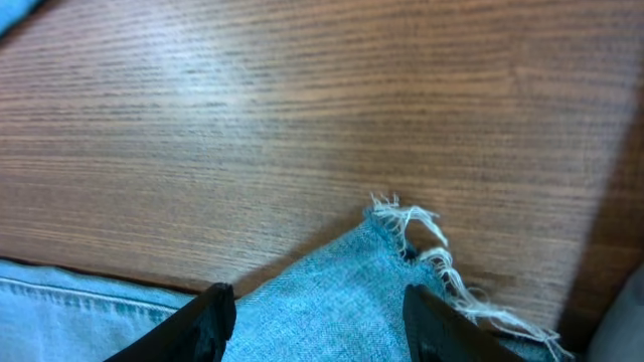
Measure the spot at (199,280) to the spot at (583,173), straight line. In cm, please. About 16.2 centimetres, straight-line.
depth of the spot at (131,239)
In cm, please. The depth is 16.9 centimetres.
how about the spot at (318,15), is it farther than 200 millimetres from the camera nope
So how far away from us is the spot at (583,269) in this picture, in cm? I'd estimate 10.8 centimetres.
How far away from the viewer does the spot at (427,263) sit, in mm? Somewhere near 122 millimetres.
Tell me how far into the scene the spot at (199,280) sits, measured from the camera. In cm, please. 16.1 centimetres, roughly.
